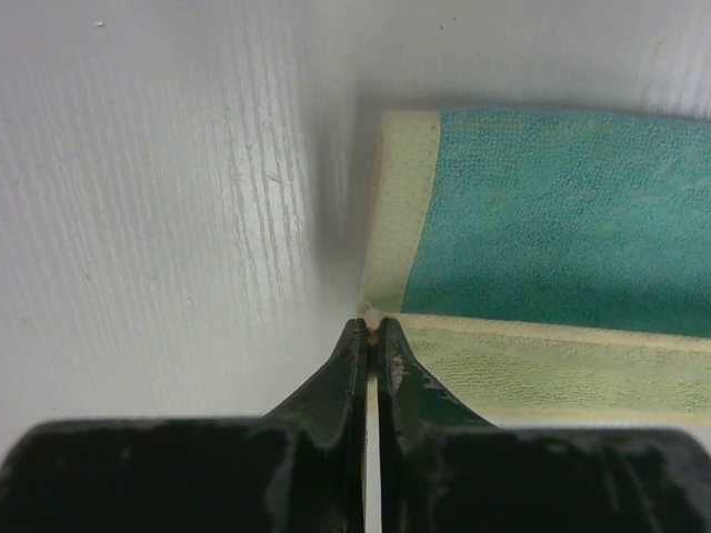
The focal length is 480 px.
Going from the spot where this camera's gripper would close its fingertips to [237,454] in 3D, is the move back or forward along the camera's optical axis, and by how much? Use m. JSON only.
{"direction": "back", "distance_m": 0.116}

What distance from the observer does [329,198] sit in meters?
0.161

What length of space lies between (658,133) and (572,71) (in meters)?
0.034

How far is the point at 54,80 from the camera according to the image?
0.146m

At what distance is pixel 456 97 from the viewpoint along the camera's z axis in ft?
0.484

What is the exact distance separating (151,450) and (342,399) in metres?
0.053

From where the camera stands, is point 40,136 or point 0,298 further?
point 0,298

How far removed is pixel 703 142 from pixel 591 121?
40 millimetres

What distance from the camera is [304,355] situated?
188mm

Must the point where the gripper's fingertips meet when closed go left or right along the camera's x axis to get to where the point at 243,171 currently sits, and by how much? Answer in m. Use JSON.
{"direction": "left", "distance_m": 0.042}

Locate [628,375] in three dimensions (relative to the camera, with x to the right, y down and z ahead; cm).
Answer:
(9.8, 3.9, 16.6)

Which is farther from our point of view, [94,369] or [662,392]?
[94,369]

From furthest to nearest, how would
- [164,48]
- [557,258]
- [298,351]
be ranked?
[298,351]
[557,258]
[164,48]

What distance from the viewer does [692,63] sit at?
14.3 centimetres

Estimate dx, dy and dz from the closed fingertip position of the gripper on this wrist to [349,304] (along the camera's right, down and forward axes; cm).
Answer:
(-0.8, -0.5, 3.0)

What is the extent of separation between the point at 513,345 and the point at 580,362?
0.026 metres

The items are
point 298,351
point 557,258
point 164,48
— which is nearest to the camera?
point 164,48

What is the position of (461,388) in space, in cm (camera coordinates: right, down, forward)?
(3.7, 4.3, 16.6)

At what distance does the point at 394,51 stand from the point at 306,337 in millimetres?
105

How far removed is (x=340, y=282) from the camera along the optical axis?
6.88 inches

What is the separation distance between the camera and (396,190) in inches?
5.97

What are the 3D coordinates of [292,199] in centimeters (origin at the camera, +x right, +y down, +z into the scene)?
(-2.1, -2.2, 16.1)

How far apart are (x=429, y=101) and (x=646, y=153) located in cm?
7.2

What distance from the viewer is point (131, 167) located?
0.514 ft

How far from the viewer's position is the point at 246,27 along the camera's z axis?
140mm

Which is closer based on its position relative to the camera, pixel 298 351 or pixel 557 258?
pixel 557 258

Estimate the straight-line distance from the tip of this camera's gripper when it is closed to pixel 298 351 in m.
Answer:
0.049
